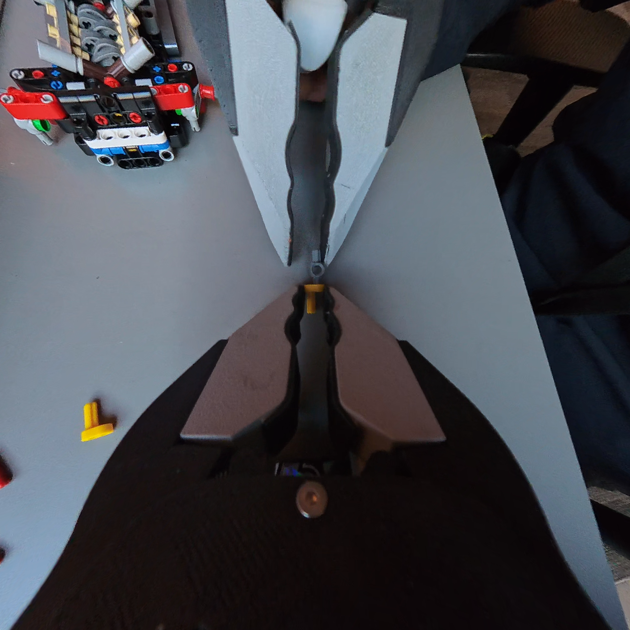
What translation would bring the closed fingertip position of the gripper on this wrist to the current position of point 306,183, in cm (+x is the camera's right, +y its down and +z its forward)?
(-0.5, -7.1, 2.0)

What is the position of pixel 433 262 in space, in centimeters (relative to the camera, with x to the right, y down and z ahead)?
(7.7, -3.4, 17.3)

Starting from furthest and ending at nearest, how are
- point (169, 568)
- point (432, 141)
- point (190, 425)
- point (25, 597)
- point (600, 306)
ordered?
point (432, 141) → point (600, 306) → point (25, 597) → point (190, 425) → point (169, 568)

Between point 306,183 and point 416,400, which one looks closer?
point 416,400

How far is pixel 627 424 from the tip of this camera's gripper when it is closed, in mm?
223

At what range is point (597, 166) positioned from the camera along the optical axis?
0.567ft

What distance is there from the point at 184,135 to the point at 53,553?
8.50 inches

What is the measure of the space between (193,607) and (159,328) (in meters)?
0.12

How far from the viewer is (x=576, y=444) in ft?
0.68

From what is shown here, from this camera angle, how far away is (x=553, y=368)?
0.20 m

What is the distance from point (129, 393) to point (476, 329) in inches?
7.79

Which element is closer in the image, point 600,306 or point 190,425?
point 190,425

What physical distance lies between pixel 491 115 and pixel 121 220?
1.60m

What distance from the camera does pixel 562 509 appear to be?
0.15m

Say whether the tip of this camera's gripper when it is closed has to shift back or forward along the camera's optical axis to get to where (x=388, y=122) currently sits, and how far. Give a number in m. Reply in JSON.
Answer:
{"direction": "back", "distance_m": 0.038}

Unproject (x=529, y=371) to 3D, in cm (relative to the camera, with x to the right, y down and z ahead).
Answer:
(13.3, 3.5, 16.4)

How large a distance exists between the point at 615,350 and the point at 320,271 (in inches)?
7.61

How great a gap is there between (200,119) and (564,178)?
0.26 m

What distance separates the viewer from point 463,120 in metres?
0.21

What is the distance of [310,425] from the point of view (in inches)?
5.45

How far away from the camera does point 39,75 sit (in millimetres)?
135

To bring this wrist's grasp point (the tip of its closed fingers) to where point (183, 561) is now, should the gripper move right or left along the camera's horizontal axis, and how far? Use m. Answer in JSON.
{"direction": "left", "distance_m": 0.021}

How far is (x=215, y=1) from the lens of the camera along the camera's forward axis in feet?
0.30

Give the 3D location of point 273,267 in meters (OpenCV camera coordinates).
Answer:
(-0.024, -0.028, 0.156)

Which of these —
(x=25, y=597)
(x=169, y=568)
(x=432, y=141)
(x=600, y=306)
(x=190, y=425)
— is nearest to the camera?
(x=169, y=568)

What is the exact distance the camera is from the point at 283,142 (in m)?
0.11

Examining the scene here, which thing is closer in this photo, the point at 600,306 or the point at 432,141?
the point at 600,306
